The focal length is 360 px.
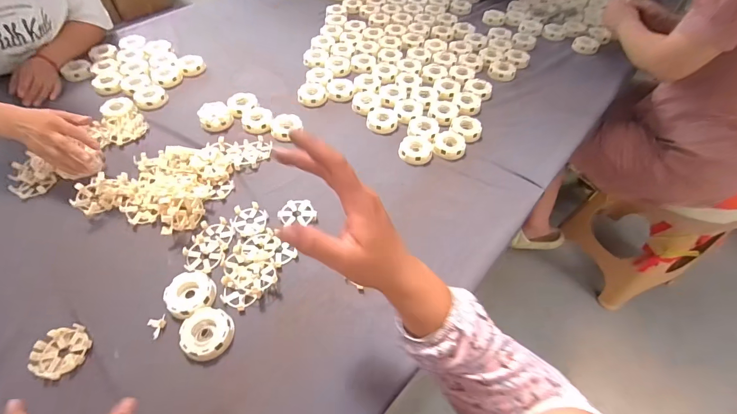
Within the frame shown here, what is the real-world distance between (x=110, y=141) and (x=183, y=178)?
243 millimetres

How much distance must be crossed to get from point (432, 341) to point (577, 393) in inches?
6.24

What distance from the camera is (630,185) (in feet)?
3.459

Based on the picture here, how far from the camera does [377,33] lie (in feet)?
3.366

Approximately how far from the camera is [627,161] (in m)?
0.949

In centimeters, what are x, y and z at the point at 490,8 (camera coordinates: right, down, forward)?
(40.5, -65.9, 118.5)

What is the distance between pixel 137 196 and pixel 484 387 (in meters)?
0.626

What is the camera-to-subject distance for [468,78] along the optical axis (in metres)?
0.892

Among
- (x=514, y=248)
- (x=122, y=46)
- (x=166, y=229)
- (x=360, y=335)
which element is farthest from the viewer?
(x=514, y=248)

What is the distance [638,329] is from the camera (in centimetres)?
118.5

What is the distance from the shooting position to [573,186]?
164.6 cm

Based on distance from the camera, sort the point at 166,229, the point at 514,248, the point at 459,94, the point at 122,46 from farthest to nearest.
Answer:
the point at 514,248 → the point at 122,46 → the point at 459,94 → the point at 166,229

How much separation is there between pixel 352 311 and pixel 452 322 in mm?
217

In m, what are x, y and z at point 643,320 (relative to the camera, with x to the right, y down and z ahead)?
(0.909, 0.377, 1.184)

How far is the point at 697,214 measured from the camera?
1.013 metres

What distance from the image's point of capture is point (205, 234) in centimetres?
59.5

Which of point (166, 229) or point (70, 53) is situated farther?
point (70, 53)

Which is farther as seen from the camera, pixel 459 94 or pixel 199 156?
pixel 459 94

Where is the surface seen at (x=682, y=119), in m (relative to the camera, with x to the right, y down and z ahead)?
(0.790, -0.221, 0.900)

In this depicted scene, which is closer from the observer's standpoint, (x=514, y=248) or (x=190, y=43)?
(x=190, y=43)

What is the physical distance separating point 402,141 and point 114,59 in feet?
2.519

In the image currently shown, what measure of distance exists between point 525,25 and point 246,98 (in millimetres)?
871

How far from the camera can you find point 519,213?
629 mm
